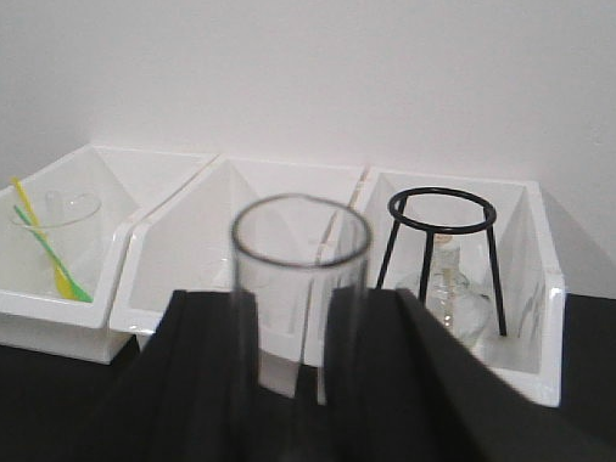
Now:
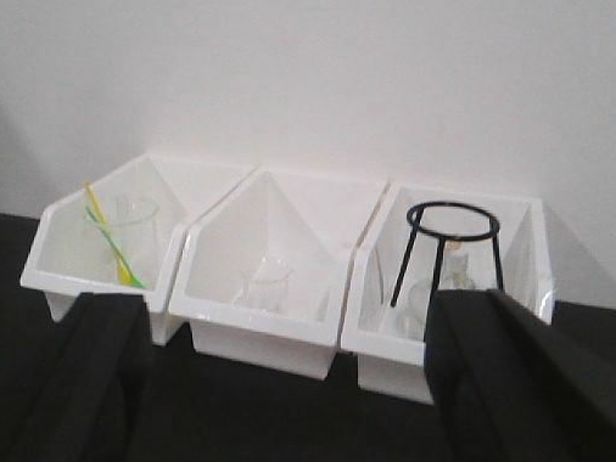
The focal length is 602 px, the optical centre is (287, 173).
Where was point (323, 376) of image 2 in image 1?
[292, 394]
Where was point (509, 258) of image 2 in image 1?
[504, 247]
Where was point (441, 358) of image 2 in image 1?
on the gripper
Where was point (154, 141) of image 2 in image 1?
[98, 128]
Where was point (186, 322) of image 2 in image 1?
[134, 337]
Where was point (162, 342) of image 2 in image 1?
[105, 360]
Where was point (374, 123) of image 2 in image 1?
[348, 100]
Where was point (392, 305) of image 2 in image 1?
hidden
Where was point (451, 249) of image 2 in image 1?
[440, 242]
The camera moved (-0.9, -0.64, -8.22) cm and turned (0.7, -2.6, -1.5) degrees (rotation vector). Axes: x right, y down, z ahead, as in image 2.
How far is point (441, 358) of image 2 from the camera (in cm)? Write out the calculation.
Same point in image 1: it moves with the camera, so can't triangulate
Depth ≈ 10.1 cm
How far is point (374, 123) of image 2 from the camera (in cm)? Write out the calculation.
Same point in image 1: (348, 100)
Lens distortion: small
Without the rotation = (348, 100) rotated by (-0.7, 2.6, 1.5) degrees = (377, 109)
Shift in y = 109 - 123 = -14 px
Pixels from centre = 109 - 173 = -64 px
Depth = (focal length * move down - pixels from centre * move ahead) / shift = (602 * (-0.64) - (-64) * (-8.22)) / (-14) = (-385.28 - 526.08) / (-14) = -911.36 / (-14) = 65.1 cm
